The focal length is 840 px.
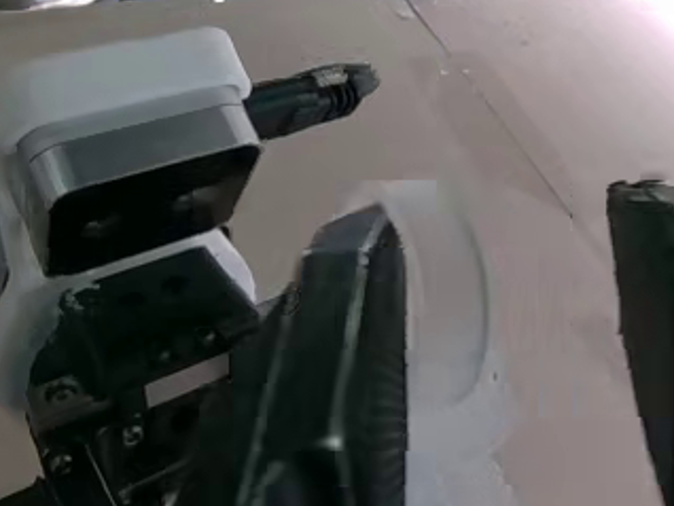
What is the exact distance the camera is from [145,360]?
173mm

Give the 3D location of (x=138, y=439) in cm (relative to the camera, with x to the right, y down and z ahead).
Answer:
(-4.0, 3.8, 17.8)

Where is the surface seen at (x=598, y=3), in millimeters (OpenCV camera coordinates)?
(223, -214, 679)

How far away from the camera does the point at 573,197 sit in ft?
1.589

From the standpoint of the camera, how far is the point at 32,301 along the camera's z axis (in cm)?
18.3

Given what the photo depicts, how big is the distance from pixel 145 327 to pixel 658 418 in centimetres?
11.9

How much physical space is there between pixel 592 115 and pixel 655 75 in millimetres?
83

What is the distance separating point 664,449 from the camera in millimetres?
79

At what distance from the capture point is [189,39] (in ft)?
0.592

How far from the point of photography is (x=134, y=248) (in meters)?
0.187

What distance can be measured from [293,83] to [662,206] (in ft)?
0.502

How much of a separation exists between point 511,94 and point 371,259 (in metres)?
0.514

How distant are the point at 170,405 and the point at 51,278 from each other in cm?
3.6

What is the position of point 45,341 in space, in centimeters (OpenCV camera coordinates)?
(-6.2, 1.9, 18.7)

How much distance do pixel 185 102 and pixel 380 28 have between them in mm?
500

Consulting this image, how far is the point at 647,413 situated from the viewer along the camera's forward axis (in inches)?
3.32

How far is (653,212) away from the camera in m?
0.084

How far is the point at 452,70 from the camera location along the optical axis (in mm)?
594
